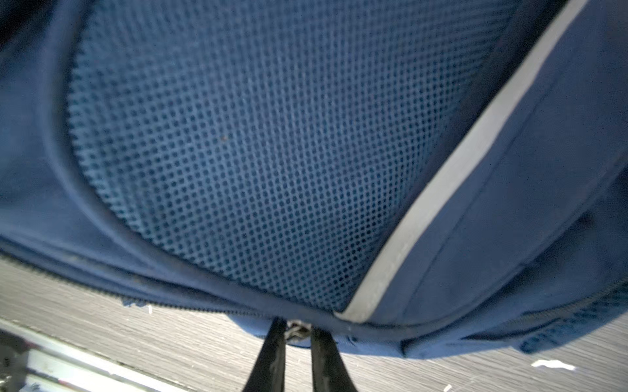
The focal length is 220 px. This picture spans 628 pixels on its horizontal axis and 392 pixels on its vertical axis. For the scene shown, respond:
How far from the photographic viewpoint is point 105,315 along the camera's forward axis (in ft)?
0.720

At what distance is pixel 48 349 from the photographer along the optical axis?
0.763 ft

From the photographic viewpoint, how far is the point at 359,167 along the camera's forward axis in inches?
2.61

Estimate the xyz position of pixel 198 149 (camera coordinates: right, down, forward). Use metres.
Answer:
(-0.026, -0.011, 0.055)

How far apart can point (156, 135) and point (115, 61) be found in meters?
0.017

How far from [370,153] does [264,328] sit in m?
0.102

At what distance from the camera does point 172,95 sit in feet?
0.173

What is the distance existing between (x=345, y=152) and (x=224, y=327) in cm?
21.3

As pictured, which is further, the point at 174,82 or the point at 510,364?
the point at 510,364

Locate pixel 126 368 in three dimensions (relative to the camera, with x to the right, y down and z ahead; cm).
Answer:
(-18.3, 16.8, 22.8)

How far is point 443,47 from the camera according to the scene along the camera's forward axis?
6.1cm

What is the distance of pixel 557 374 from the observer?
0.188 meters

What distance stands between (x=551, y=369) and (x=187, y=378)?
0.333 metres

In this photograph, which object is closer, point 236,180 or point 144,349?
point 236,180

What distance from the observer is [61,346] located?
0.754 ft

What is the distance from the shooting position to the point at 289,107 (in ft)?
0.189

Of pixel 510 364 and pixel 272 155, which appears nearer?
pixel 272 155

